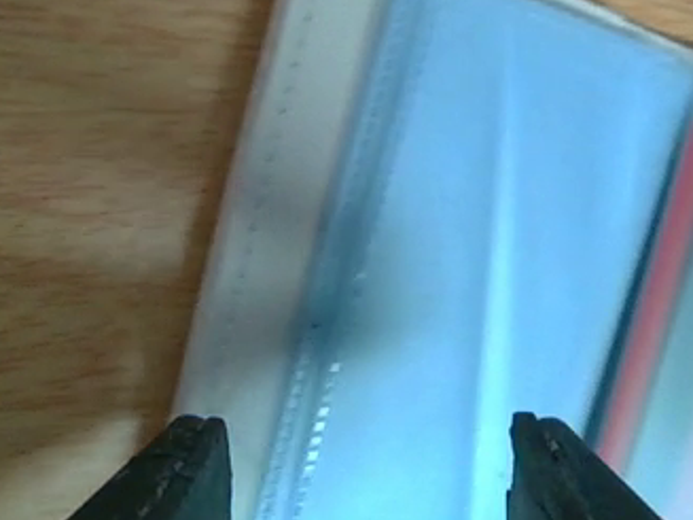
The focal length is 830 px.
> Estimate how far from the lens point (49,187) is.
Point (49,187) sits about 9.4cm away.
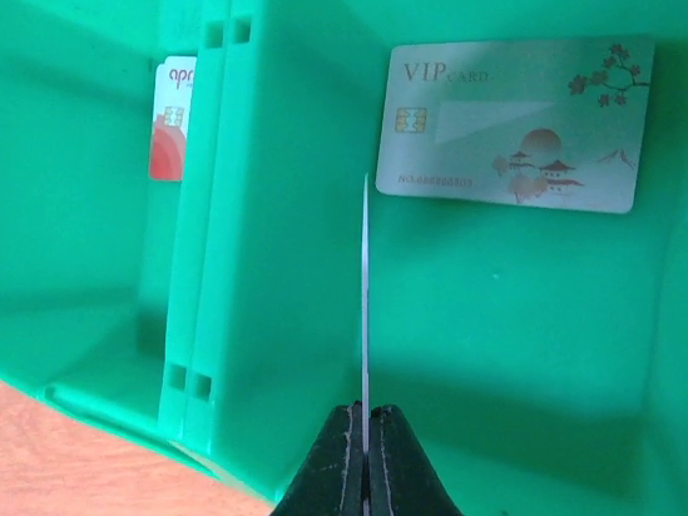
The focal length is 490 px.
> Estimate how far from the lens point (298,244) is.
Point (298,244) sits about 14.5cm away.
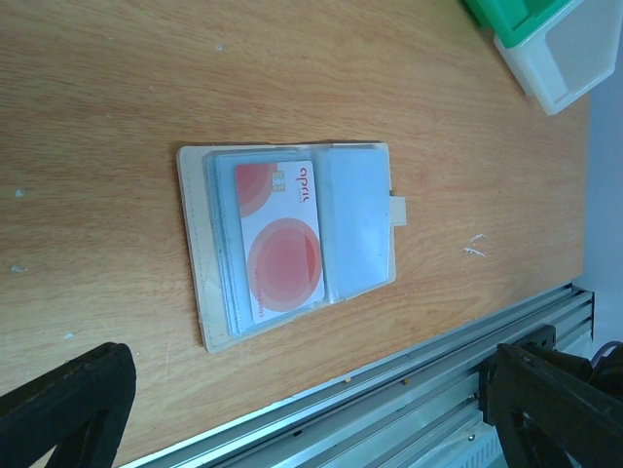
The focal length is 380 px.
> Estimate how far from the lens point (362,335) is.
Point (362,335) sits about 27.6cm away.
